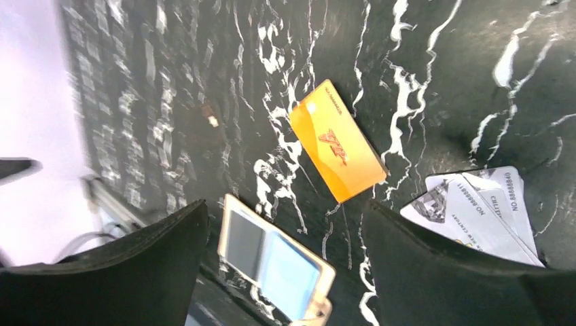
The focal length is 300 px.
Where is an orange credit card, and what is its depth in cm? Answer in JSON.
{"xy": [344, 157], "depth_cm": 24.6}
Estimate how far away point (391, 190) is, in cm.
23.3
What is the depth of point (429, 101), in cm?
19.9
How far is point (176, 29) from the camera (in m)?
0.354
